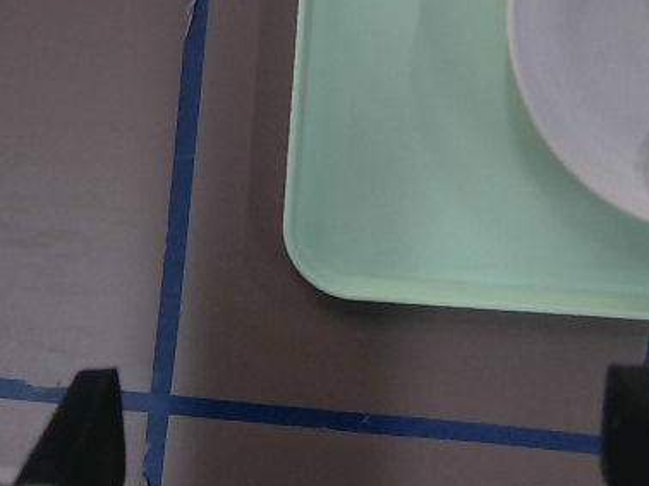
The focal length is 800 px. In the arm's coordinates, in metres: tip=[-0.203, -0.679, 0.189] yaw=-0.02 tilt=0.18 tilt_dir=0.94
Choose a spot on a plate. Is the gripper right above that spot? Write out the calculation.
Plate: pixel (594, 19)
Where the gripper would land: (290, 260)
Offset right in the image ≈ 0.143 m
Offset up in the image ≈ 0.110 m
Image right, in the arm's axes = (cos(yaw), sin(yaw)) = (cos(-0.02), sin(-0.02)) = (1.000, -0.020)
Image up, in the arm's axes = (-sin(yaw), cos(yaw)) = (0.020, 1.000)
Move = offset right · image right + offset up · image up = 0.143 · (1.000, -0.020) + 0.110 · (0.020, 1.000) = (0.145, 0.107) m
Goal = tip + move = (-0.203, -0.679) + (0.145, 0.107) = (-0.058, -0.572) m
Distance to move = √(0.145² + 0.107²) = 0.180 m
Lined up (within 0.02 m)? 0.180 ≥ 0.02, so no
